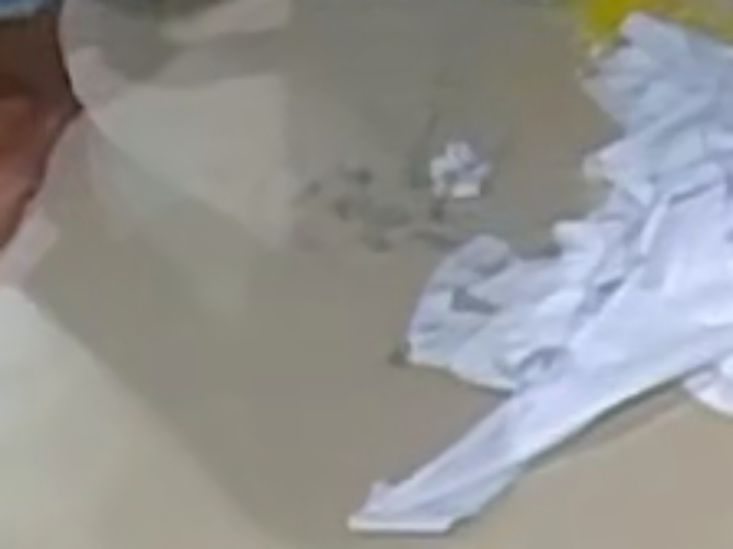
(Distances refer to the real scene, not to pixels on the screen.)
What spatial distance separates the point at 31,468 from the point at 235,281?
17.8 cm

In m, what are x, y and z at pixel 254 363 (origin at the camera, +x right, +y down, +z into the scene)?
(-0.062, 0.049, 1.186)

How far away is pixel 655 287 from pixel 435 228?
0.15m

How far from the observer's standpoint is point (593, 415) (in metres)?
1.09

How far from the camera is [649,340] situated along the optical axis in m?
1.12

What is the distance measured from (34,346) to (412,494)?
244mm

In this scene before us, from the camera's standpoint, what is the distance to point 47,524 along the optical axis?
109.4 centimetres

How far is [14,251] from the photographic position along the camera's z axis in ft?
4.07

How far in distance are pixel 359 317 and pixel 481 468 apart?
165 mm

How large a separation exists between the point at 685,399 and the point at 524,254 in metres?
0.14

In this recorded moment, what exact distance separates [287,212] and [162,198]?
0.242ft

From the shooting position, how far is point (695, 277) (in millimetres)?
1154

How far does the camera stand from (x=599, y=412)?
109.0 centimetres

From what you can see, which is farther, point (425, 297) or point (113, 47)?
point (113, 47)

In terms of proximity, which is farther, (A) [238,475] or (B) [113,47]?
(B) [113,47]

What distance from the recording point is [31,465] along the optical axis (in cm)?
111.3

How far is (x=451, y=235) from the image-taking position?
1233 mm

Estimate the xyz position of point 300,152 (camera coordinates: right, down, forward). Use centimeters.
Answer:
(-4.0, -7.3, 129.4)

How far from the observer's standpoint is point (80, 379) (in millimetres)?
1165

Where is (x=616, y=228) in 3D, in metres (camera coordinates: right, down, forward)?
(0.139, -0.026, 1.195)
